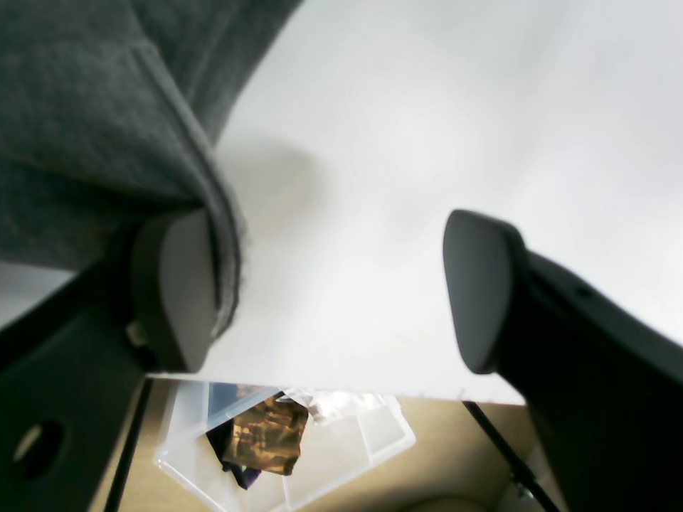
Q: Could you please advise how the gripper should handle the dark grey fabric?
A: Pinch a raised fold or edge gently and lift it slowly so that it doesn't snag or slip.
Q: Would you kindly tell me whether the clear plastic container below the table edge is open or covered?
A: The part in view looks open, with items visible inside it.
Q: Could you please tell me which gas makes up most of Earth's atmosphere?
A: Nitrogen makes up most of Earth's atmosphere, at about 78 percent.
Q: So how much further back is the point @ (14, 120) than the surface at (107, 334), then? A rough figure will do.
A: 2 cm.
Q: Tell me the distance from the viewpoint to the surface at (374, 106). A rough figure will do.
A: 15 cm.
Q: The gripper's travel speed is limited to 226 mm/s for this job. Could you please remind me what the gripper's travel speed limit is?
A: The gripper's travel speed is limited to 226 mm/s.
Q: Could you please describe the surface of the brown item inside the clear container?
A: Shiny and crinkled, with mottled brown patches
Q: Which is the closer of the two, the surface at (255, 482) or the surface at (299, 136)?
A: The surface at (299, 136).
